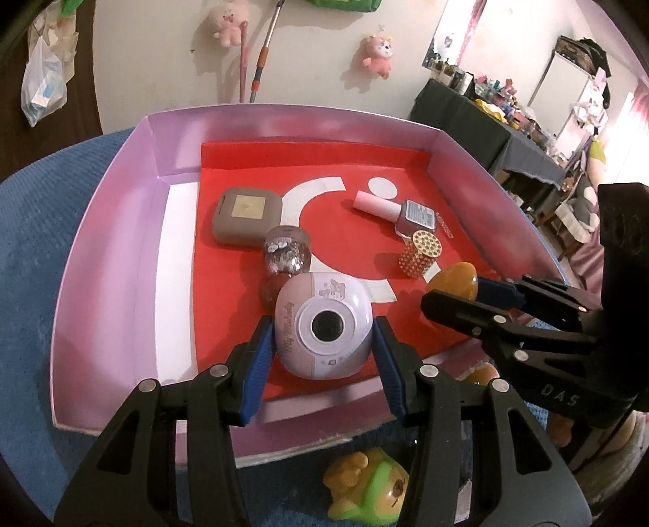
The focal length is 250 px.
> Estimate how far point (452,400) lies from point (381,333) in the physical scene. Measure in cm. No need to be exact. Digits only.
5
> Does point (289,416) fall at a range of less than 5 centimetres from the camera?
No
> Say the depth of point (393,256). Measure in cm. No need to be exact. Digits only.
20
